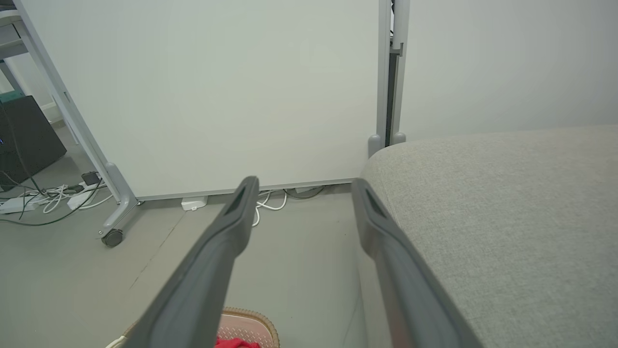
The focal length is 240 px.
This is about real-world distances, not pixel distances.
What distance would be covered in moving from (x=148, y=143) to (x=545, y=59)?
125.0 centimetres

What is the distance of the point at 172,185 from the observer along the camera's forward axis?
35.62 inches

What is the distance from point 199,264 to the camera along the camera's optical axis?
0.07m

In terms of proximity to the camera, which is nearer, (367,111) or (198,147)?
(367,111)

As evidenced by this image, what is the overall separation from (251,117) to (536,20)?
824 mm

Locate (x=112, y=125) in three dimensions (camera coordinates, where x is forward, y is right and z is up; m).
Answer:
(0.776, -0.656, 0.156)

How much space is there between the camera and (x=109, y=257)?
0.78 meters

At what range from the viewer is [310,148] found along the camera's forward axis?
0.80m

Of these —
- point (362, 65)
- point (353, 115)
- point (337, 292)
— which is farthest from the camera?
point (353, 115)

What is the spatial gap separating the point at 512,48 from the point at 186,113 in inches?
37.97

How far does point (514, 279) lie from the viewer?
201mm

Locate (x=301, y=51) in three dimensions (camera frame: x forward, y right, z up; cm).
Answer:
(64.5, -1.3, 33.2)

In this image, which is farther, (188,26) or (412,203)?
(188,26)

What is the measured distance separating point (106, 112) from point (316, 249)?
0.81 meters

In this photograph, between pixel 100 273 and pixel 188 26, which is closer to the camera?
pixel 188 26

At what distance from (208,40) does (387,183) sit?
60.4 cm

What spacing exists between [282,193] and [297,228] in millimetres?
211

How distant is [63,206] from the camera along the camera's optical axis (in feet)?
3.60

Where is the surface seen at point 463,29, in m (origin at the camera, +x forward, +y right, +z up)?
(0.595, 0.409, 0.372)

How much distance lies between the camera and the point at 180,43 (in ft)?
2.10

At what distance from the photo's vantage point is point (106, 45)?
64.3 cm

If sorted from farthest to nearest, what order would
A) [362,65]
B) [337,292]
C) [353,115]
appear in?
[353,115] > [362,65] > [337,292]

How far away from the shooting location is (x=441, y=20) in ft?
1.92
